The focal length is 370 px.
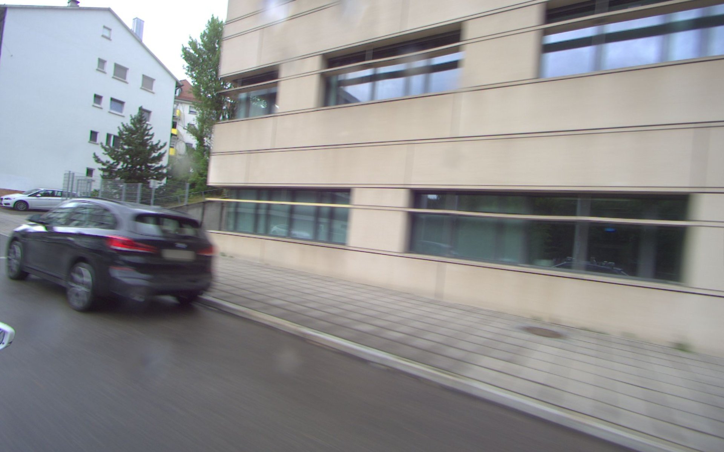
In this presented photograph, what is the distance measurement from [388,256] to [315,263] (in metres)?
2.62

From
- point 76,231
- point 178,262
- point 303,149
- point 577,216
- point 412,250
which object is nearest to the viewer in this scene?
point 178,262

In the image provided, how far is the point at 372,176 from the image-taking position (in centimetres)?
1075

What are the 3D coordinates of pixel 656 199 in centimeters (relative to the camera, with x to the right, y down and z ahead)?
(591, -72, 751)

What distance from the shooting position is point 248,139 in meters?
13.8

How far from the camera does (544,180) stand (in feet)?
27.3

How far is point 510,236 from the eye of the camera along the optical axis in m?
9.21

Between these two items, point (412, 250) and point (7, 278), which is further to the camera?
point (412, 250)

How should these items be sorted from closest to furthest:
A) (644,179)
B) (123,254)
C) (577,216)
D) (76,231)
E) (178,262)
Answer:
1. (123,254)
2. (178,262)
3. (76,231)
4. (644,179)
5. (577,216)

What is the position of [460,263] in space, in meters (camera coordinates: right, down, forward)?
(2.53, 0.68, 9.71)

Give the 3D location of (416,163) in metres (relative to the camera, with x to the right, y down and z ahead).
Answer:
(1.42, -1.89, 10.04)

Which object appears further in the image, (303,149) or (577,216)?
(303,149)

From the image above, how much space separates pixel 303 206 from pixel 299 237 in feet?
4.75

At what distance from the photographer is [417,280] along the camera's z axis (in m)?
9.84

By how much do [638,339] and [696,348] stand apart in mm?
862

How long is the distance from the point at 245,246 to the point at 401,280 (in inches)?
254

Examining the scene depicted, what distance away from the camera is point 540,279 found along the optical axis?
8.25 m

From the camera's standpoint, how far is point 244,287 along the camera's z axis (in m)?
8.88

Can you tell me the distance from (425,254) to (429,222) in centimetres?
89

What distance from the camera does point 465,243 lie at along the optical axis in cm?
982

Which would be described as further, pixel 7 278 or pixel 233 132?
pixel 233 132

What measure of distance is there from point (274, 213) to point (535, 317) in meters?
9.41

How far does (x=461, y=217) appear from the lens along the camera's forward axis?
30.7ft
